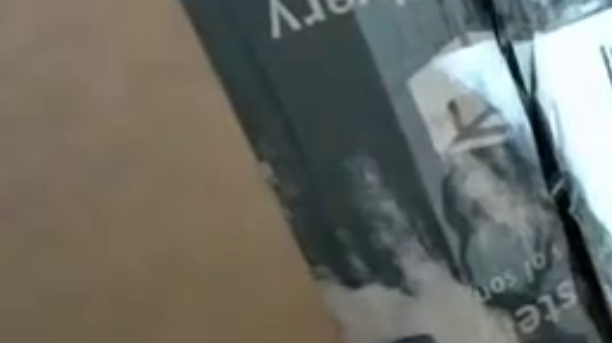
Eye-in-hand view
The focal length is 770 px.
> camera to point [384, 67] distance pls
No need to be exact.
11 centimetres
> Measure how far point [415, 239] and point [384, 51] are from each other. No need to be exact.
3 centimetres
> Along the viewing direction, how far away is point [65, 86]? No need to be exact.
11 centimetres
